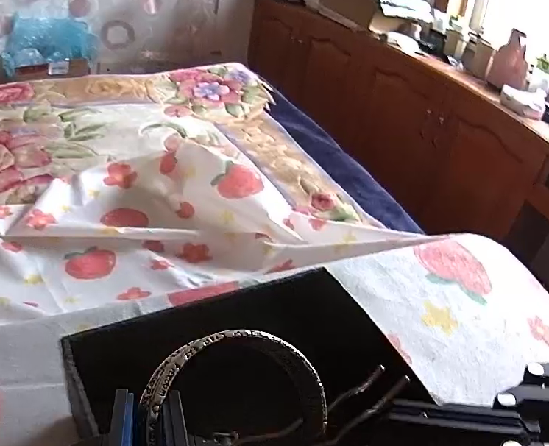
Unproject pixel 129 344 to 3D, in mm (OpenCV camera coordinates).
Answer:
(-55, 47, 162)

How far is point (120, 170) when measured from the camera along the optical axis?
0.841 meters

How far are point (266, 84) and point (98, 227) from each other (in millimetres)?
821

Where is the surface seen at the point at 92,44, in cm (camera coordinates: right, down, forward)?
(-70.5, -77.2, 168.3)

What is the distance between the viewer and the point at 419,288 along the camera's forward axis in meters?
0.323

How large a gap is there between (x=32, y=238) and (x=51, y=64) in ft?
3.980

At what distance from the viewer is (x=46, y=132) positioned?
93.4 cm

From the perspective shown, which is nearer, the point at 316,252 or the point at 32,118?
the point at 316,252

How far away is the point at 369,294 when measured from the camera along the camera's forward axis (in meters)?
0.302

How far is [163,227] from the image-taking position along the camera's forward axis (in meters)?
0.733

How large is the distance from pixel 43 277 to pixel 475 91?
4.223ft

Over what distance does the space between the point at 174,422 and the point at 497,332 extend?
293 mm

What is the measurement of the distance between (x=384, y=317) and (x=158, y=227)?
519 mm

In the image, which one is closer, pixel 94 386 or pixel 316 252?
pixel 94 386

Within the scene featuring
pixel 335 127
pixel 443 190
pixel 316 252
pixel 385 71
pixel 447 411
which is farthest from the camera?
pixel 335 127

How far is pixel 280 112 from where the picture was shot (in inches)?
49.46

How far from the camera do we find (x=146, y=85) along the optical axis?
47.75 inches

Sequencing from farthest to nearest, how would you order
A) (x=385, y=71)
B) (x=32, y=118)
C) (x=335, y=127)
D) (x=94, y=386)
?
(x=335, y=127) > (x=385, y=71) > (x=32, y=118) > (x=94, y=386)

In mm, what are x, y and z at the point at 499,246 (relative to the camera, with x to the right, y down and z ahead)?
(229, 15, 415)

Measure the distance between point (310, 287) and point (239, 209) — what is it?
0.499 metres

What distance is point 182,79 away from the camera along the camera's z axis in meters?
1.276

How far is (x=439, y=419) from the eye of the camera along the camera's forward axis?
135mm

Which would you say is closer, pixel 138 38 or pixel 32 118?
pixel 32 118
